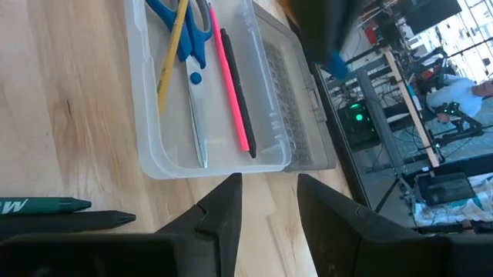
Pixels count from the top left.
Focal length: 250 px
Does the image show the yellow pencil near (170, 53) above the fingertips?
Yes.
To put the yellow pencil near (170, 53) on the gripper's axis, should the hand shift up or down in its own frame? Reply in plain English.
In the end effector's frame, pointing straight at the yellow pencil near (170, 53) requires the gripper to move up.
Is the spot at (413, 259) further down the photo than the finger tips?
Yes.
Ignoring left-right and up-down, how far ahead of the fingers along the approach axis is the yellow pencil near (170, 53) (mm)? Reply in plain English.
Along the gripper's pointing direction, the yellow pencil near (170, 53) lies ahead of the fingertips by 111 millimeters.
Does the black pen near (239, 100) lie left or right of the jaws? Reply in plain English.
Aligning the TCP with the black pen near (239, 100) requires a shift to the left.
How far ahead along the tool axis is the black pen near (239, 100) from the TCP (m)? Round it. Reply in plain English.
Only counting the approach direction, the black pen near (239, 100) is forward of the fingertip plane by 0.15 meters.
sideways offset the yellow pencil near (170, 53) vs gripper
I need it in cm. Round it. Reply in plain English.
The lateral offset of the yellow pencil near (170, 53) from the gripper fingertips is 7 centimeters left.
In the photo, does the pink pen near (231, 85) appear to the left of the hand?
Yes
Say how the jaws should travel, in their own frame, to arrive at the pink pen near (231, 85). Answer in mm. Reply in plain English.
The hand-frame displacement from the fingertips to the pink pen near (231, 85) is 27 millimeters left, 20 millimeters up and 155 millimeters forward.
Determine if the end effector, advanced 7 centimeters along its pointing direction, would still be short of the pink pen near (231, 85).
Yes
